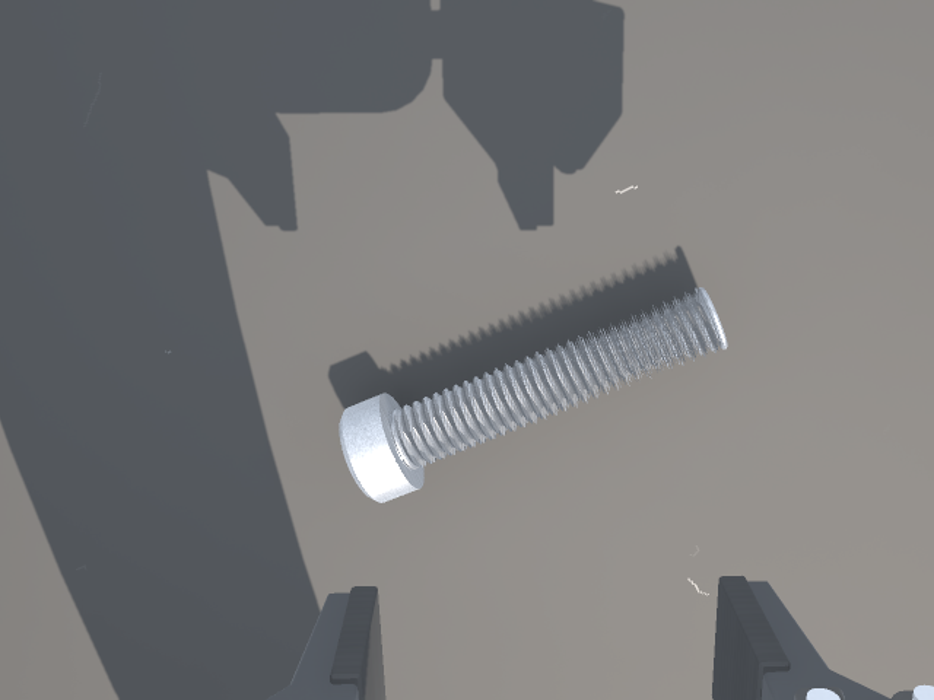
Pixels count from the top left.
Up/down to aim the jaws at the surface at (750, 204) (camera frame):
up
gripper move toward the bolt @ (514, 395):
left 0.002 m, up 0.009 m, forward 0.103 m
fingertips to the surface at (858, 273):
right 0.101 m, up 0.041 m, forward 0.123 m
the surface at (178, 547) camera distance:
0.306 m
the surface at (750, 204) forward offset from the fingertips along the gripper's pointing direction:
0.124 m
